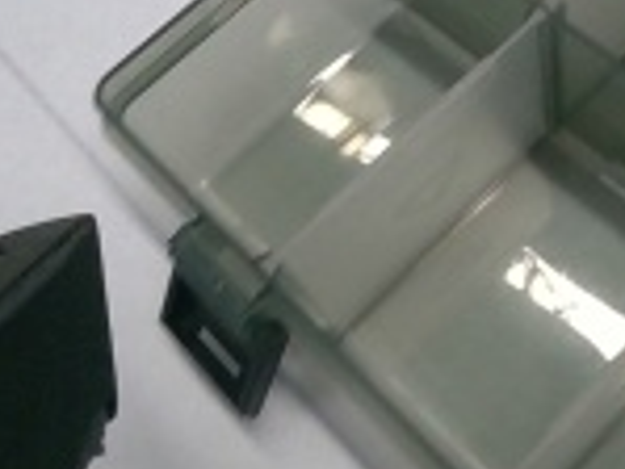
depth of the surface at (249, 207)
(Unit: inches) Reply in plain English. The surface at (249, 207) sits about 7.7 inches away.
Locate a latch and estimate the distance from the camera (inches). (224, 320), 6.4 inches
